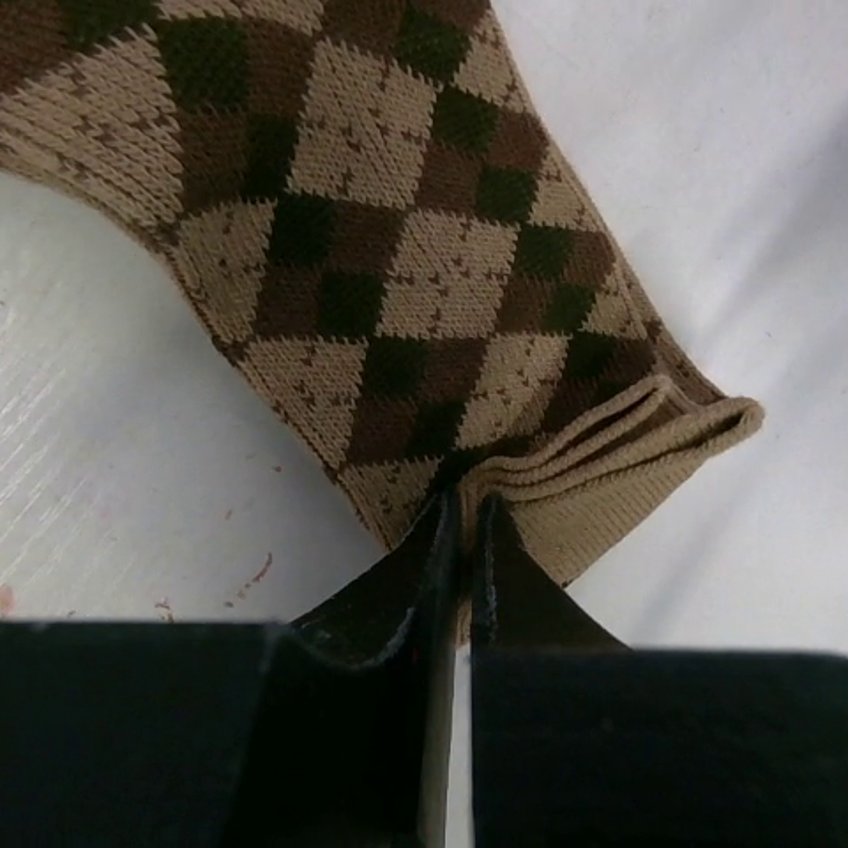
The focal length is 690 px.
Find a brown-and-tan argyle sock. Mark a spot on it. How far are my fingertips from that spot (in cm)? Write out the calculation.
Where the fingertips would meet: pixel (473, 510), depth ≈ 14.9 cm
Brown-and-tan argyle sock: pixel (345, 177), depth ≈ 11.7 cm
Ahead = object depth - fingertip depth = 11.7 - 14.9 = -3.2 cm
Right of the fingertips ≈ -2.1 cm
Down from the fingertips ≈ -6.0 cm
Distance = √(ahead² + right² + down²) = √((-3.2)² + (-2.1)² + (-6.0)²) = 7.1 cm
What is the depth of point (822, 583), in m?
0.241
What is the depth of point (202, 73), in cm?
9.6
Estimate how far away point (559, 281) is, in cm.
14.5
